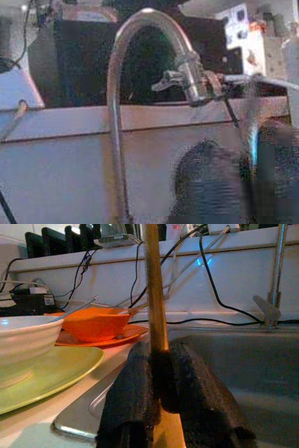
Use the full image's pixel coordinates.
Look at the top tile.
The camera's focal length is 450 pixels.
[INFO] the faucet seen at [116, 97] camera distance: 23 in
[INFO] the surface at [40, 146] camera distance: 23 in
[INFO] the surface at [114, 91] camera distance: 23 in
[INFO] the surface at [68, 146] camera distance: 23 in
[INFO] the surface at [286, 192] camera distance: 3 in
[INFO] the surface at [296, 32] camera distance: 27 in
